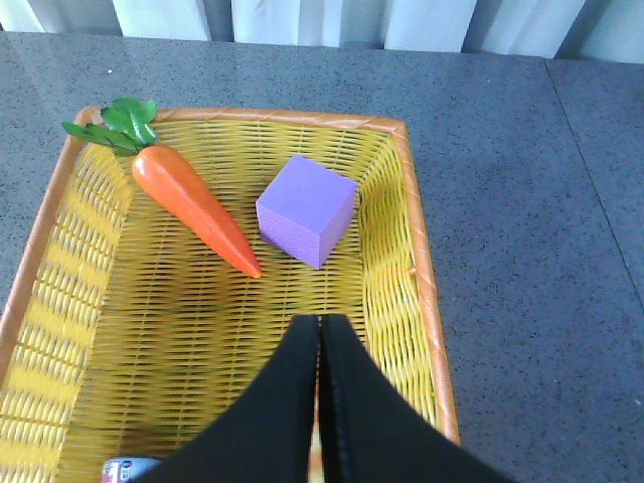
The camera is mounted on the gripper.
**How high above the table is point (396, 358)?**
3.7 cm

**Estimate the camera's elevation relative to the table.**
39.2 cm

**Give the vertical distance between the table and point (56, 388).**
3.3 cm

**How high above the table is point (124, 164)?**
3.9 cm

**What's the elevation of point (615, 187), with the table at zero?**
0.0 cm

